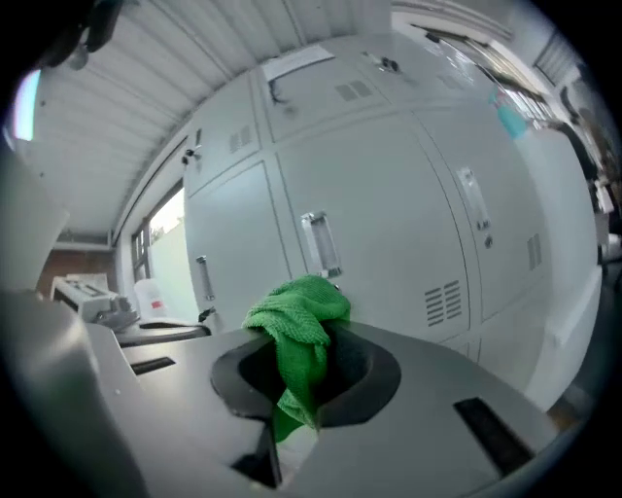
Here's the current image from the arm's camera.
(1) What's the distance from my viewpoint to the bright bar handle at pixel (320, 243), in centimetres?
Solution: 23.9
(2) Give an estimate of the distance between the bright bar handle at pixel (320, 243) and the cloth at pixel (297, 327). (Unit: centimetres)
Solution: 16.9
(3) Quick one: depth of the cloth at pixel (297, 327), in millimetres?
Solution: 79
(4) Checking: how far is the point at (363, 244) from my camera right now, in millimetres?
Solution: 221
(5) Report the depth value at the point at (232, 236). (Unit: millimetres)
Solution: 286
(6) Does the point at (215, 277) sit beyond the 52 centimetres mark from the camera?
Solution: Nope
